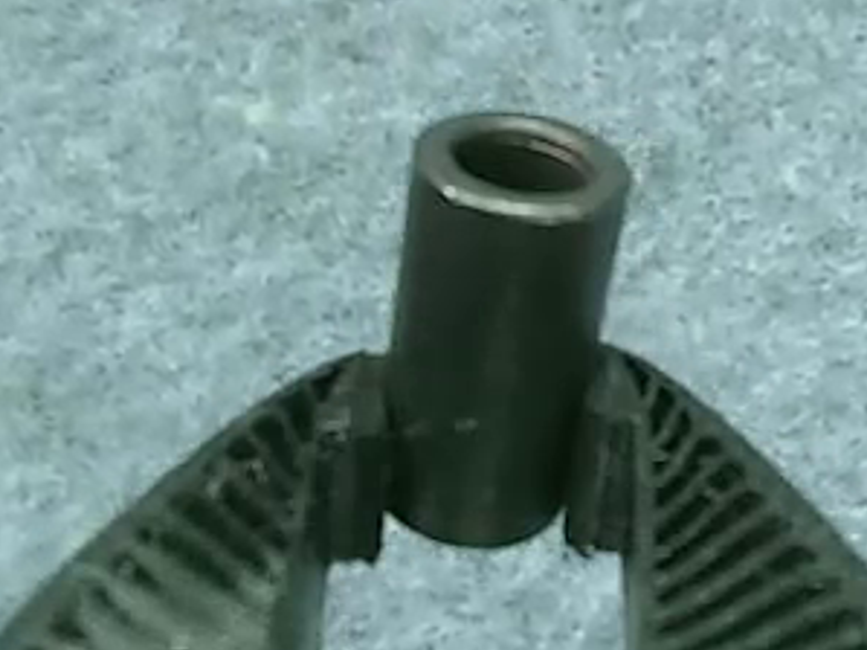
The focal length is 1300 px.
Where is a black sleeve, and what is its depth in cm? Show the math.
Position in the image: (505, 303)
Opposite edges: (474, 547), (528, 115)
Size in pixels = √((528 − 474)² + (547 − 115)²) = 435 px
Actual size ≈ 3.9 cm
Distance from the camera = focal length × actual size / size in pixels = 1300 × 3.9 / 435 = 11.7 cm
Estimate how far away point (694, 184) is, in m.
0.18
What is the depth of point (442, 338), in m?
0.11
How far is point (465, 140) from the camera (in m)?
0.12
